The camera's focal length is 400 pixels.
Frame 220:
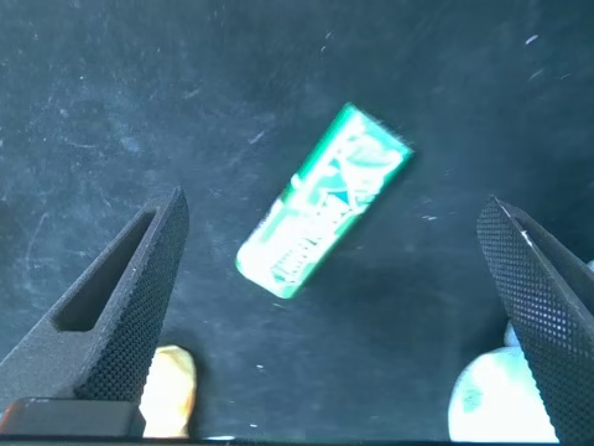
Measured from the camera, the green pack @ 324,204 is one hundred fifty millimetres away.
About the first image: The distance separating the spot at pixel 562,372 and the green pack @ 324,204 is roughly eighty-nine millimetres.
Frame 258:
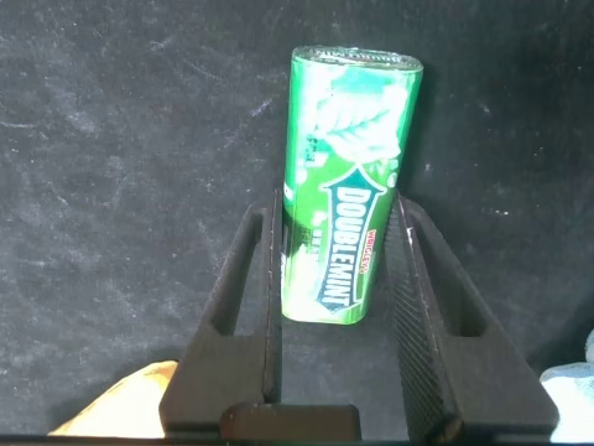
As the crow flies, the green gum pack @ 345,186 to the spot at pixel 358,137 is thirteen millimetres.
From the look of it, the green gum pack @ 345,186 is one hundred six millimetres from the camera.
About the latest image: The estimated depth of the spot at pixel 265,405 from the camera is sixty-three millimetres.
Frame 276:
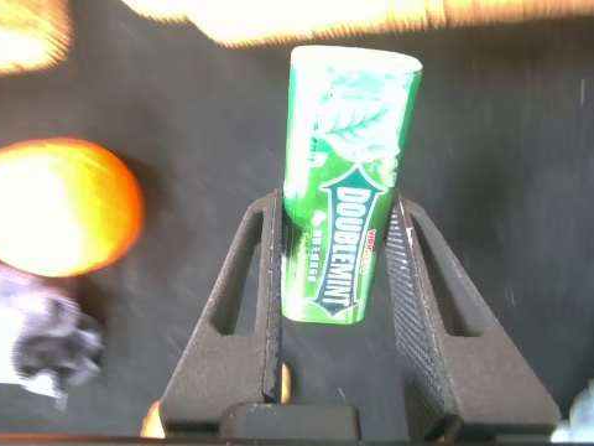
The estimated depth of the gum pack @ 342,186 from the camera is one hundred six millimetres.
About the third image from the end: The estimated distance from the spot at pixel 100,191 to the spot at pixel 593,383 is one hundred seventy-nine millimetres.
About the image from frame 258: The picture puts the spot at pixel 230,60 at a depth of one hundred four millimetres.
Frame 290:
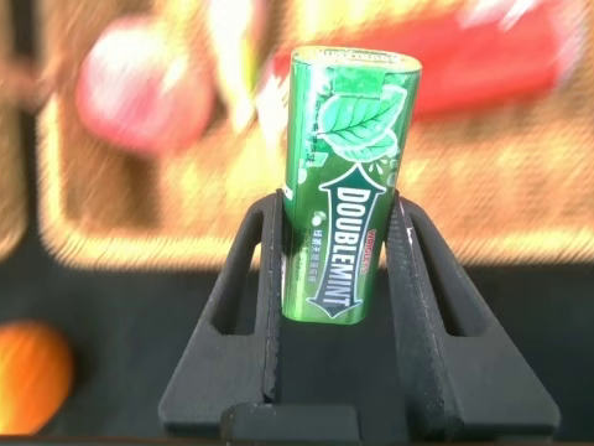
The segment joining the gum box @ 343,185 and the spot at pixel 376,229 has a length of eighteen millimetres.
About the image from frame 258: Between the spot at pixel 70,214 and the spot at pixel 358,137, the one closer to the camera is the spot at pixel 358,137.
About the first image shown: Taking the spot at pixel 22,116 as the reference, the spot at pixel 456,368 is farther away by forty-four millimetres.
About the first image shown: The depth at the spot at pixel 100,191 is one hundred seventy-four millimetres.
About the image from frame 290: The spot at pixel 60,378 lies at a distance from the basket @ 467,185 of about two hundred ninety-six millimetres.
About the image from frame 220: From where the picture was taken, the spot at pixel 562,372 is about eighty-five millimetres away.
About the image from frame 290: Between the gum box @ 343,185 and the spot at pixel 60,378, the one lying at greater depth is the spot at pixel 60,378.
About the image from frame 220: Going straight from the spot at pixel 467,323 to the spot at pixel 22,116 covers two hundred sixteen millimetres.
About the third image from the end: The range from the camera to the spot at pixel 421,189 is one hundred twenty millimetres.
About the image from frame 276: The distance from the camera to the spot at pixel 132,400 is three hundred three millimetres.
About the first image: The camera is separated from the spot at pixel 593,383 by seventy-six millimetres.
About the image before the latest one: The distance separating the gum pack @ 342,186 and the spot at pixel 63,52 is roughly two hundred twenty-five millimetres.
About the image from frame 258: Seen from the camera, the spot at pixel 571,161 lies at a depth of one hundred fourteen millimetres.
